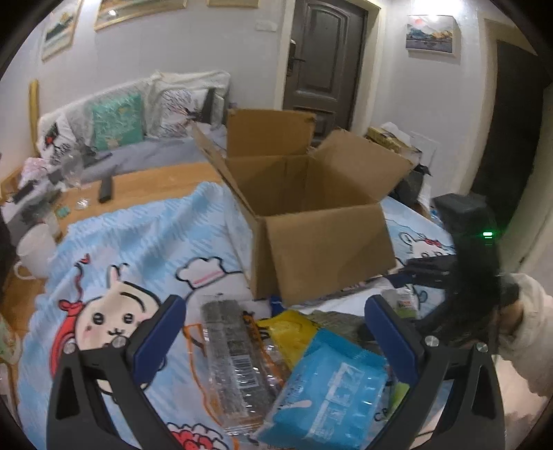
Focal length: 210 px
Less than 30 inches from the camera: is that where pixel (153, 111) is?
nope
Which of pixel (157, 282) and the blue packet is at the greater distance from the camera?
pixel (157, 282)
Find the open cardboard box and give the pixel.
(311, 222)
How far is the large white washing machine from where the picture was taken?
not found
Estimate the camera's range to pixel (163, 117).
45.3 inches
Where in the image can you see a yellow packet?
(290, 329)
